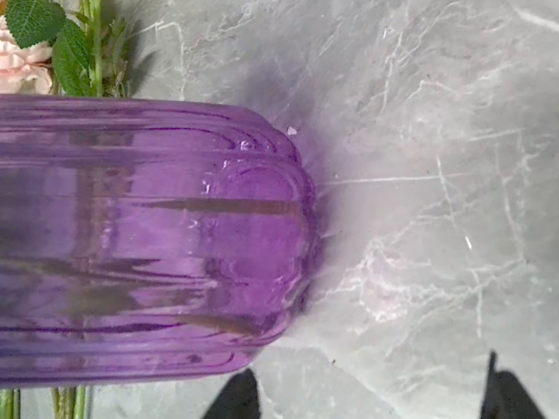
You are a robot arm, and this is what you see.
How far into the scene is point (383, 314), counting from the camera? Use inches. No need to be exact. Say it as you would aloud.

Eight inches

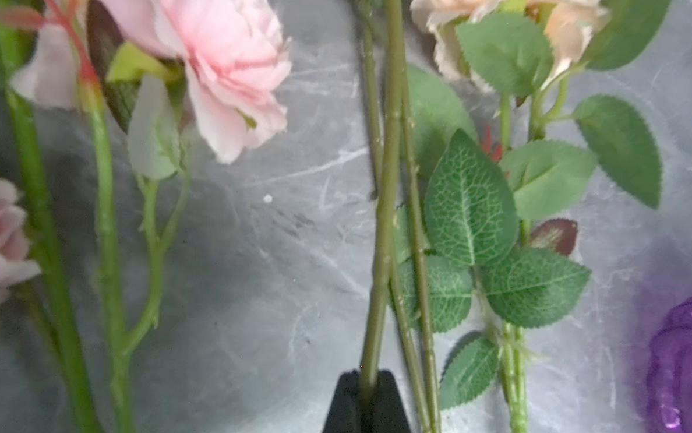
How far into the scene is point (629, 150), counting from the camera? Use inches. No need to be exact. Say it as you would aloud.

Five inches

